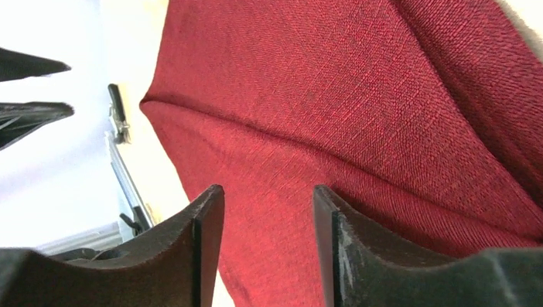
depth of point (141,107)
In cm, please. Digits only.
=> 37.4
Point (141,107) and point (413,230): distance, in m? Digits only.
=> 0.328
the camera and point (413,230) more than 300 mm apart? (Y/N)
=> N.
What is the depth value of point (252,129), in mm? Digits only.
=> 208
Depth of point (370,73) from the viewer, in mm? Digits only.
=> 132
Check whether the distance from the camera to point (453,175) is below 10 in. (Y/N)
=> Y.
